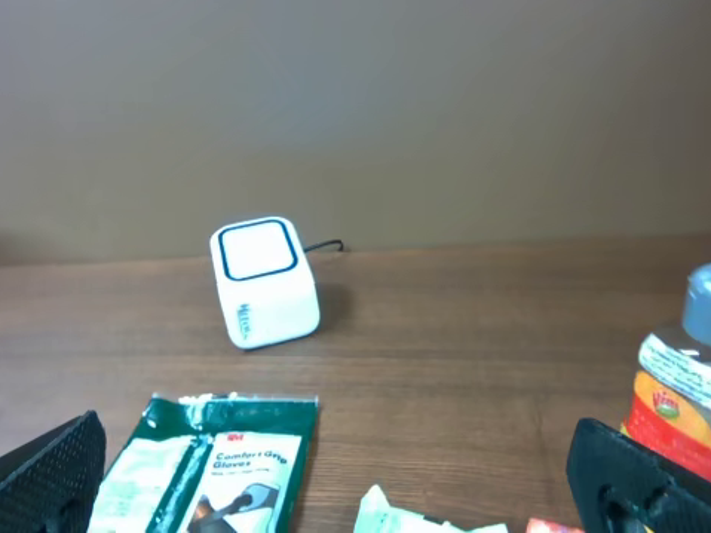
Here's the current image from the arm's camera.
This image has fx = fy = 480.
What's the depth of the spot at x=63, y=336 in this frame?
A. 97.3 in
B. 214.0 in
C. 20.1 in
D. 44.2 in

C

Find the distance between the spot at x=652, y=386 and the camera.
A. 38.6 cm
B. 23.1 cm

B

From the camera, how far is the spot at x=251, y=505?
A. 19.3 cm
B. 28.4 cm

B

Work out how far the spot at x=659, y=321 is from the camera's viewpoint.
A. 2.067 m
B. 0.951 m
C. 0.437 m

C

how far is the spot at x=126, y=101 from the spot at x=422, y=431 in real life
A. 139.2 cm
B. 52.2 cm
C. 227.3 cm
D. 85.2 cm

B

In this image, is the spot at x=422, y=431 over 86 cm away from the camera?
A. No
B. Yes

A

